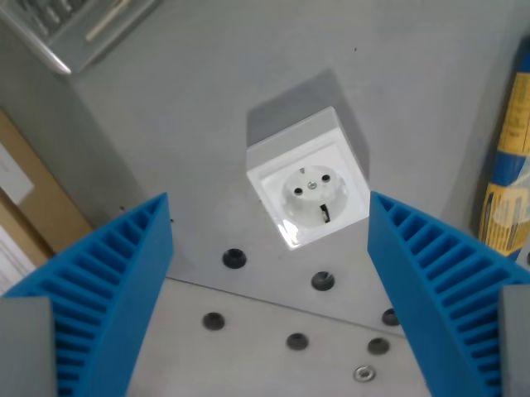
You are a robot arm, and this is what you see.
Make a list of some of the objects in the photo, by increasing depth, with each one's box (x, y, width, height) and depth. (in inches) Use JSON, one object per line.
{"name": "cardboard box", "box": [0, 190, 52, 104], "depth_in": 11.9}
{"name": "white power socket", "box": [247, 108, 122, 142], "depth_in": 12.1}
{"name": "cardboard box", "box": [0, 109, 92, 144], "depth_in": 12.4}
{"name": "blue and yellow tube", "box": [479, 54, 51, 205], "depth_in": 12.8}

